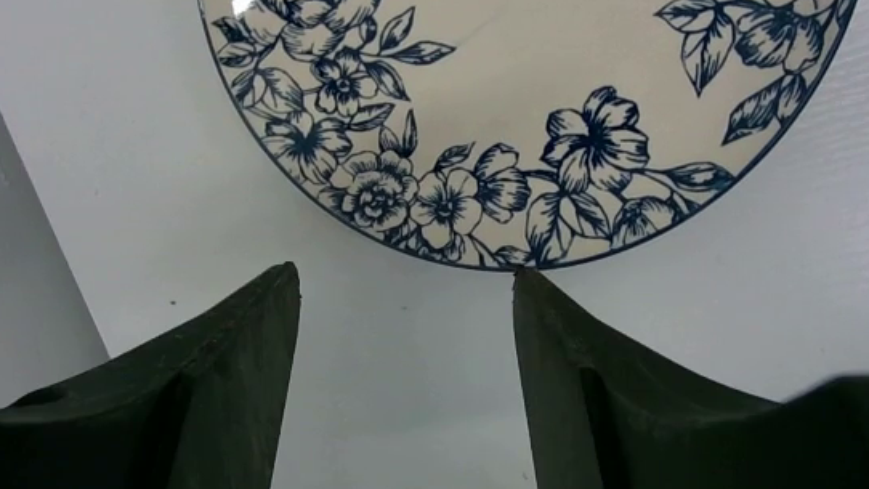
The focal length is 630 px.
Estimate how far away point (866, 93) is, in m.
0.195
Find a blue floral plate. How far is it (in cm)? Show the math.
Location: (608, 12)
Opposite edges: (210, 44), (837, 44)
Span in the image = 837 − 210 = 627 px
Actual span ≈ 20.8 cm
Depth = focal length × actual span / span in the image = 630 × 20.8 / 627 = 20.9 cm
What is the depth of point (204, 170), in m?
0.278
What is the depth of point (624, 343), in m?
0.096
